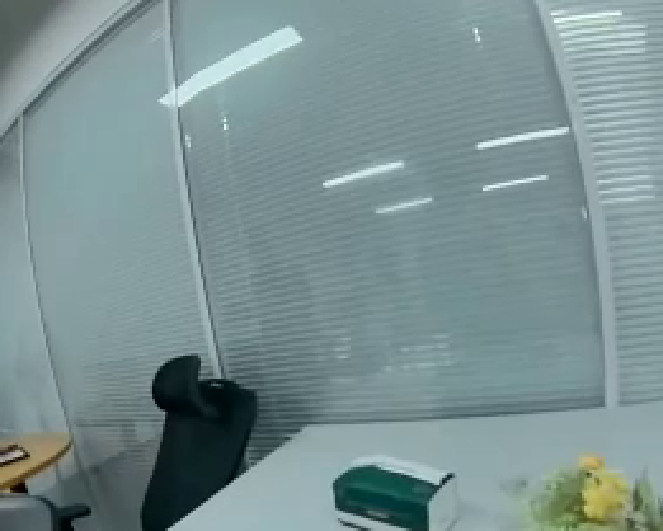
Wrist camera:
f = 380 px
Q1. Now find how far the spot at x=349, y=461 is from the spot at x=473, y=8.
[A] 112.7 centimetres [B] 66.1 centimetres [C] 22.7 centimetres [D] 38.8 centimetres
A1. A

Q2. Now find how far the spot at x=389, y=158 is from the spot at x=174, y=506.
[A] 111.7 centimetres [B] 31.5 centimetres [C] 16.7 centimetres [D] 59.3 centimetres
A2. A

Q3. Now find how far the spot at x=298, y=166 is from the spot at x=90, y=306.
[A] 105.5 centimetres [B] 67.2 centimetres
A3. A

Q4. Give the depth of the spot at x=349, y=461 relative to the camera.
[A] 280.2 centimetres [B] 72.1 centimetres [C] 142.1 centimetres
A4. B

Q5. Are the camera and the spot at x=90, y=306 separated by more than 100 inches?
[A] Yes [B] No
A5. B

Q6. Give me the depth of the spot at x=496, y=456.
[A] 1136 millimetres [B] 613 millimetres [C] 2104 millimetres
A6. B

